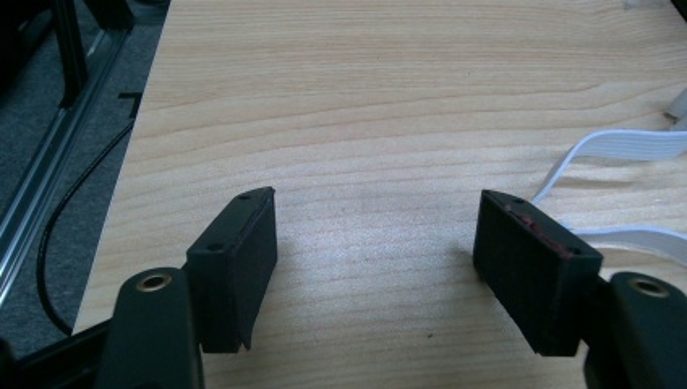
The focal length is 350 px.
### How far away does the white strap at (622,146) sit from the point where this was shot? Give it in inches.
It's about 4.7 inches away.

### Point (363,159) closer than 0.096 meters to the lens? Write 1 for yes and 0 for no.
0

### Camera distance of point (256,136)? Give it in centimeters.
I'd say 13.0 centimeters.

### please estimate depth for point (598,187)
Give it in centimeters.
12.0 centimeters or so.

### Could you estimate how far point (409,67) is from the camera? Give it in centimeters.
14.9 centimeters from the camera.

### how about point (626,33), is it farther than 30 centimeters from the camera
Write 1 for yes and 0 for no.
0

